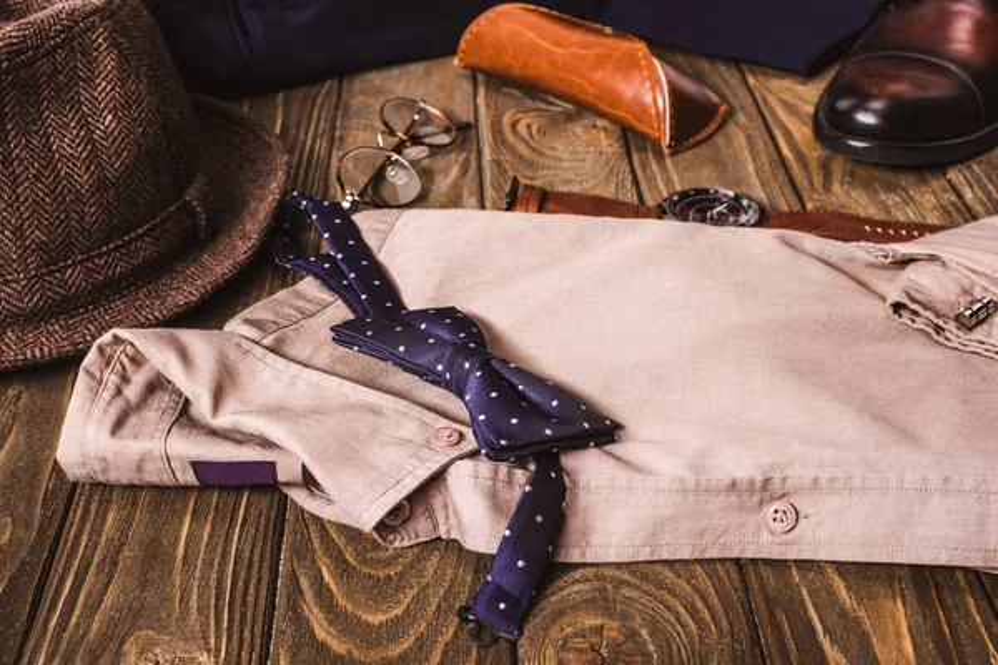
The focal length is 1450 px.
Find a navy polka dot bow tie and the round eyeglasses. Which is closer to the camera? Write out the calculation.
Navy polka dot bow tie: pixel (466, 376), depth ~ 58.2 cm
Round eyeglasses: pixel (395, 158), depth ~ 78.0 cm
Depths: 58.2 < 78.0
Closer to the camera: navy polka dot bow tie
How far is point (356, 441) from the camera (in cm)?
57.4
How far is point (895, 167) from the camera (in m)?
0.81
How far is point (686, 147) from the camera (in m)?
0.83
